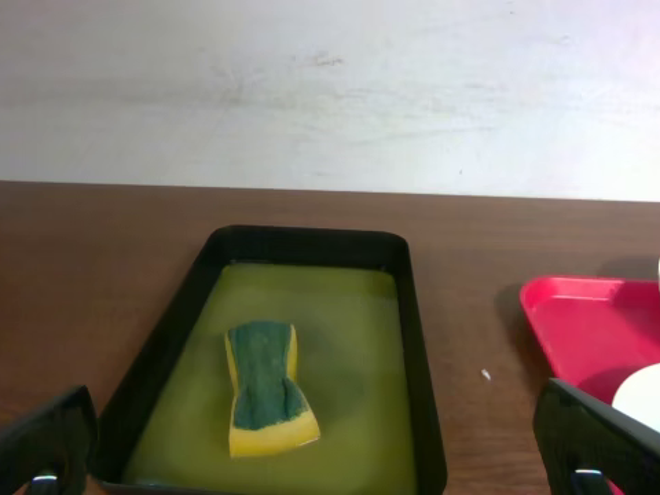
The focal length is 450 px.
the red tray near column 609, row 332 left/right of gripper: right
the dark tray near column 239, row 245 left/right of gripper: left
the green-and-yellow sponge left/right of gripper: left
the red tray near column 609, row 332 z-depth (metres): 0.372
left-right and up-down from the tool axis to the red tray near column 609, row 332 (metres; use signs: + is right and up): [0.245, -0.154]
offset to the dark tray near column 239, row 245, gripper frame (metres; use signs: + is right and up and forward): [-0.080, -0.124, 0.337]
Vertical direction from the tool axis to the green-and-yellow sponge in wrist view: down
